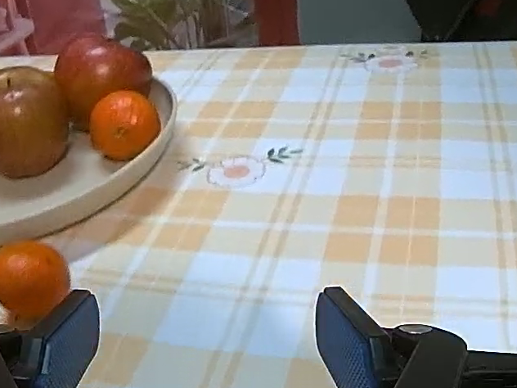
Input: From which side of the photo should a sideways-moving cover start so that the mandarin at (29, 278) stays visible longer than the small orange at (125, 124), left or right?
Output: right
Input: If the photo were read like a map with north at the top, which of the small orange at (125, 124) or the mandarin at (29, 278) would be further north?
Output: the small orange
Input: In this frame rotated by 180 degrees, is the mandarin at (29, 278) to the left or right of the small orange at (125, 124)?
Output: right
